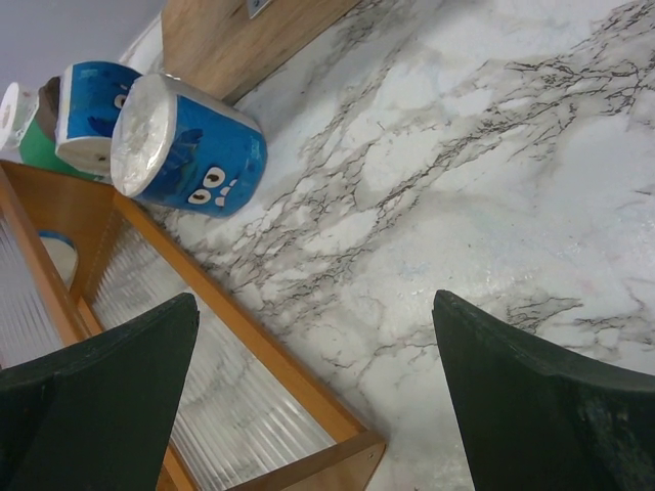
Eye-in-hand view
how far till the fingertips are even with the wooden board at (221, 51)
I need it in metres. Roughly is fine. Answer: Roughly 0.37 metres
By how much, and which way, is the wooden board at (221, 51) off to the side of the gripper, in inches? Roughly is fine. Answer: 4 inches to the left
